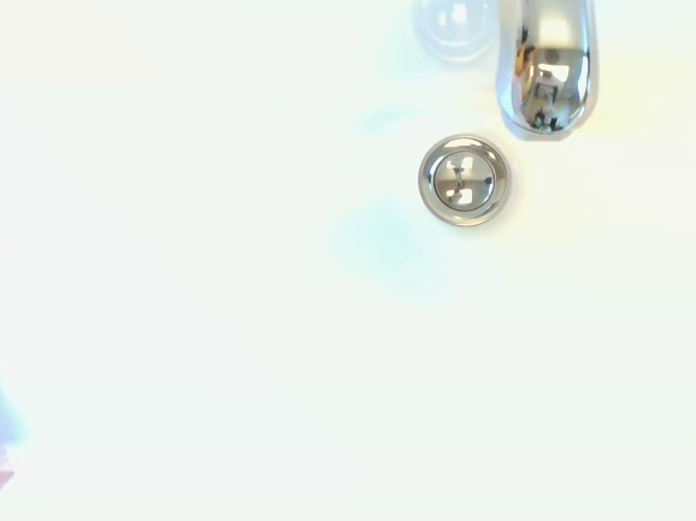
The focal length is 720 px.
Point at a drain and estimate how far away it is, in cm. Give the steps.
Location: (462, 179)
Opposite edges: (418, 181), (508, 181)
Size in the image = 508 - 418 = 90 px
True size ≈ 5.8 cm
Depth = focal length · true size / size in the image = 720 · 5.8 / 90 = 46.4 cm
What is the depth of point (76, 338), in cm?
48.0
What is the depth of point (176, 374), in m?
0.474
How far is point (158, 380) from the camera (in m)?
0.474
